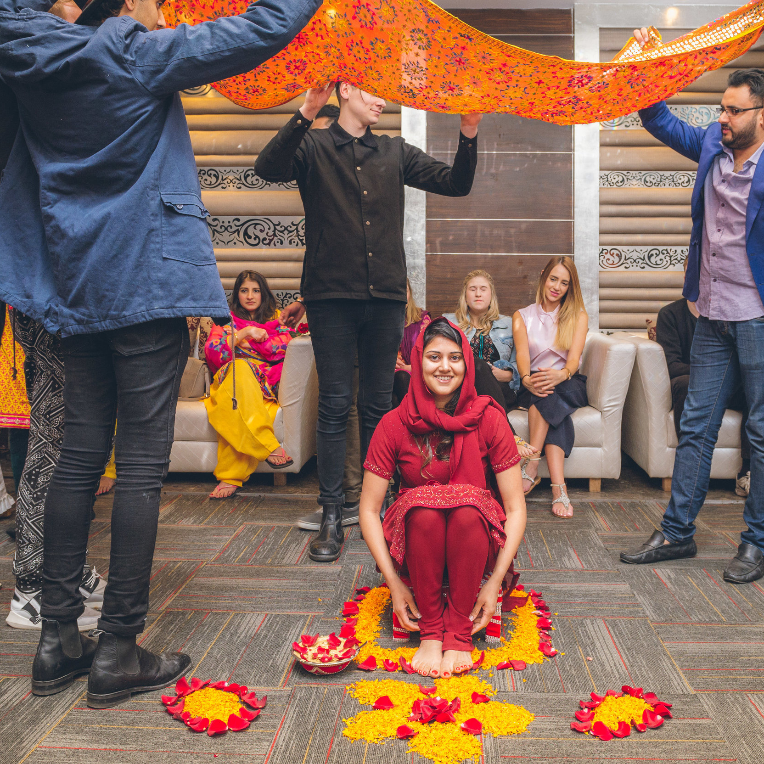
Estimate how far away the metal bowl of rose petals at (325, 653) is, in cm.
164.2
